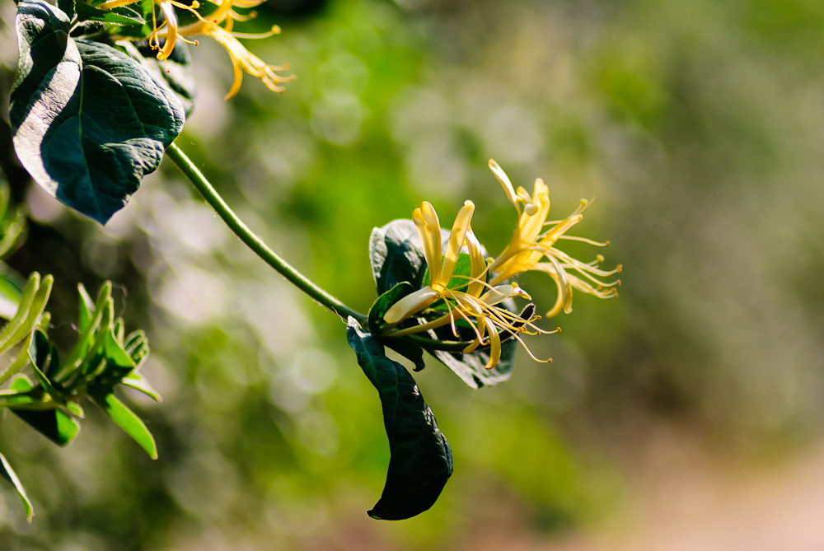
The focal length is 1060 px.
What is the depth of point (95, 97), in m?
0.213
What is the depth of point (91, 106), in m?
0.211
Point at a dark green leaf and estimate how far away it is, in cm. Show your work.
Pixel: (404, 433)
Opposite edges: (354, 319), (423, 511)
Apparent size = sqrt((423 - 354)**2 + (511 - 319)**2) = 204 px
Actual size ~ 4.4 cm
Depth = focal length * actual size / apparent size = 1060 * 4.4 / 204 = 22.9 cm
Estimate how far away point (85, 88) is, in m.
0.215
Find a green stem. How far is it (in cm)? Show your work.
Pixel: (256, 240)
Opposite edges: (166, 151), (365, 324)
Apparent size = sqrt((365 - 166)**2 + (324 - 151)**2) = 264 px
Actual size ~ 5.7 cm
Depth = focal length * actual size / apparent size = 1060 * 5.7 / 264 = 22.9 cm
